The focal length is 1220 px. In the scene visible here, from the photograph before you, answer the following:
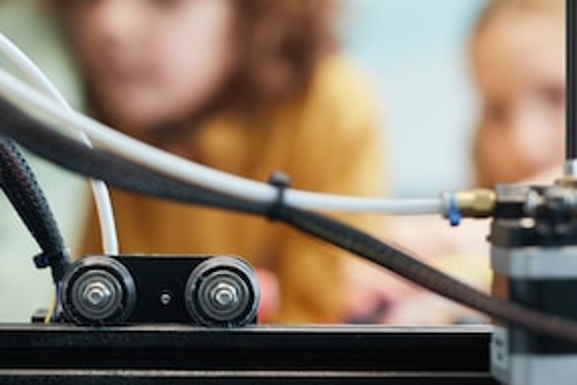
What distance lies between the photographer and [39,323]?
908 millimetres

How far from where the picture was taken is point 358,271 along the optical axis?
8.85 ft

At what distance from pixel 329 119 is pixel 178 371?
190 centimetres

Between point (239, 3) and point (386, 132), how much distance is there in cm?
44

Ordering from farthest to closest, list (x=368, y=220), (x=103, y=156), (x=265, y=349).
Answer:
(x=368, y=220)
(x=265, y=349)
(x=103, y=156)

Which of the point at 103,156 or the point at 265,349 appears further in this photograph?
the point at 265,349

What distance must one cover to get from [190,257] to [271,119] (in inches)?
72.3

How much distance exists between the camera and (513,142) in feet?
8.96

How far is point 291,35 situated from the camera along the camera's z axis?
2759 mm

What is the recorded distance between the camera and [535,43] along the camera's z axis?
8.94 feet

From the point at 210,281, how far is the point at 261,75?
1902 millimetres

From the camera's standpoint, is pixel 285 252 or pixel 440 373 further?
pixel 285 252

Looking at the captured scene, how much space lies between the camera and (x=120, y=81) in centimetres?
275

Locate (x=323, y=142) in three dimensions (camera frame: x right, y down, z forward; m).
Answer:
(0.08, -0.11, 2.75)

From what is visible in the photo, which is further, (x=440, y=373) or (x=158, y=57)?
(x=158, y=57)

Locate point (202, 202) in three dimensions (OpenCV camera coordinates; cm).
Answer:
(-5, 1, 73)

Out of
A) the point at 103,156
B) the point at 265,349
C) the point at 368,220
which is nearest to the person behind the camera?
the point at 103,156

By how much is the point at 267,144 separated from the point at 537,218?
1996 millimetres

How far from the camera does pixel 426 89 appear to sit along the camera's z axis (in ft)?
9.07

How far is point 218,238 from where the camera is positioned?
8.80 feet

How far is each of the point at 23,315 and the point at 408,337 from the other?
192cm

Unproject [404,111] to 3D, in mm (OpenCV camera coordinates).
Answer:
(262, -183, 2764)

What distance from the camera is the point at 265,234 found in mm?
2701
